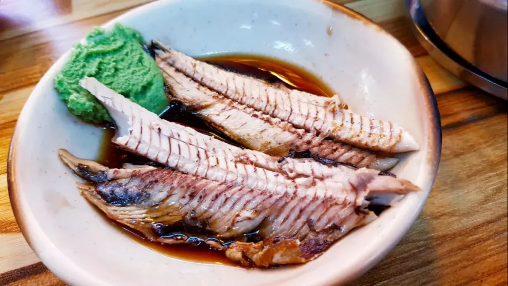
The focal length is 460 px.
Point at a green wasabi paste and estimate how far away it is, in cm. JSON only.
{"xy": [111, 72], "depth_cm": 13.8}
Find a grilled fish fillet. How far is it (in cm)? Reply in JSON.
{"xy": [230, 210], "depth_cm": 11.9}
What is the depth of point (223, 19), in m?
0.160
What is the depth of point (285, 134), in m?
0.133
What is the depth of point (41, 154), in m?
0.122
